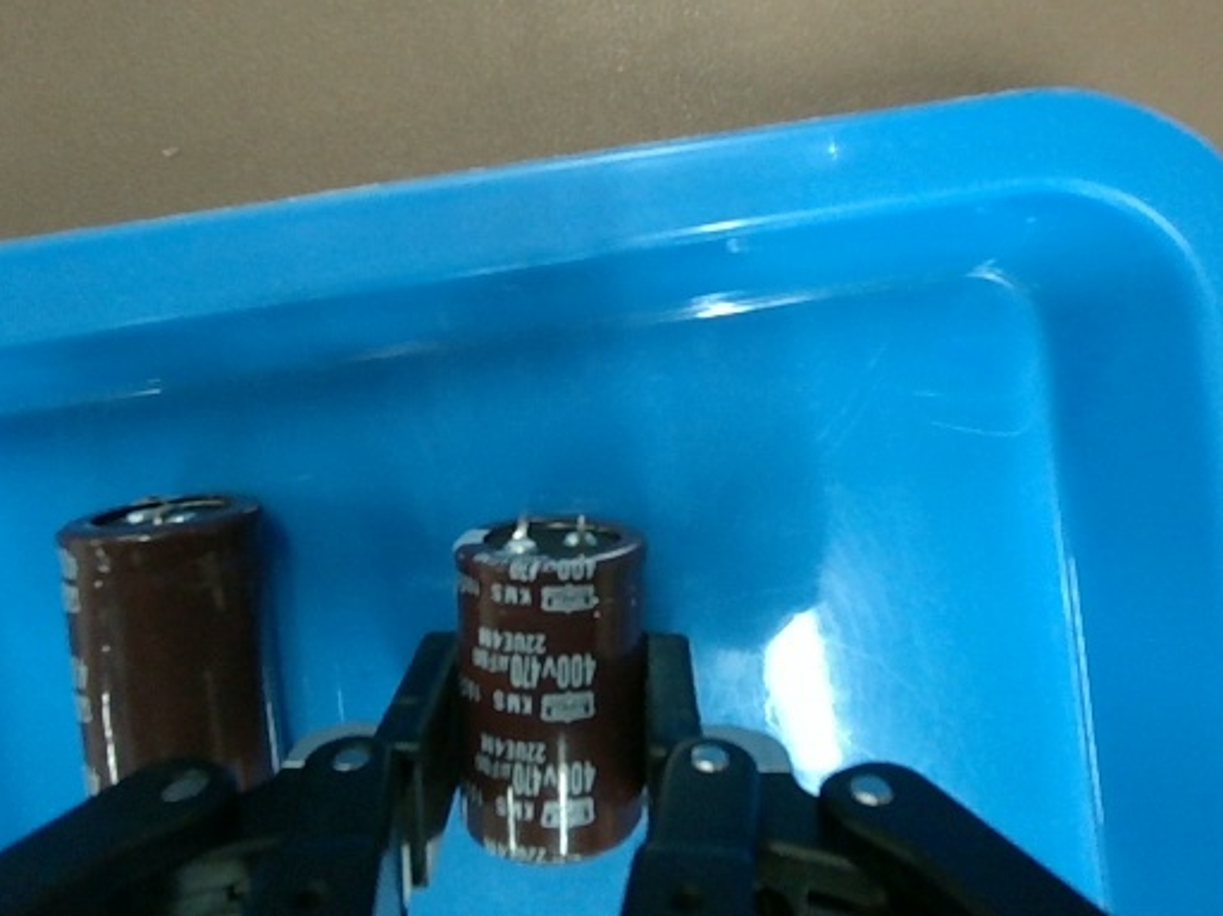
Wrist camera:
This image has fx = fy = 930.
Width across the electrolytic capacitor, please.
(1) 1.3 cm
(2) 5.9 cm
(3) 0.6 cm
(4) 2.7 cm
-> (4) 2.7 cm
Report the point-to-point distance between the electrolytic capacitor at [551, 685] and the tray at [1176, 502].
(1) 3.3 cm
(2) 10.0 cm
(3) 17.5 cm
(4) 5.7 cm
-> (2) 10.0 cm
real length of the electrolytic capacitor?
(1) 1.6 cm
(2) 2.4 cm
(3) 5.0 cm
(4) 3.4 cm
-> (3) 5.0 cm
